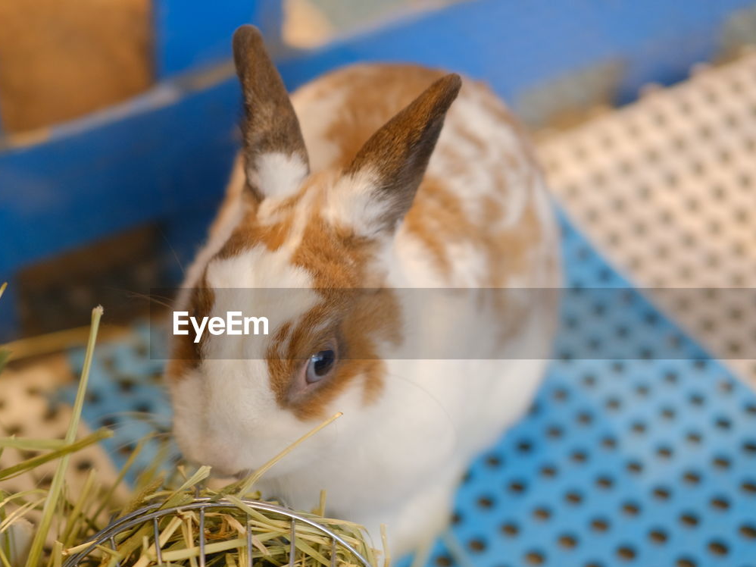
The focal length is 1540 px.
Operator: Say the depth of the white and brown rabbit seen at (342, 244). Measure in centimetres. Tell me briefly.
Robot: Around 57.0 cm.
Operator: Estimate the camera's range to the spot at (387, 292). Measure in centimetres. Tell me briefly.
Robot: The depth is 58.5 cm.
Operator: I'd like to know which is nearer the camera: the spot at (474, 14) or the spot at (432, 515). Tell me briefly.
Robot: The spot at (432, 515) is closer to the camera.
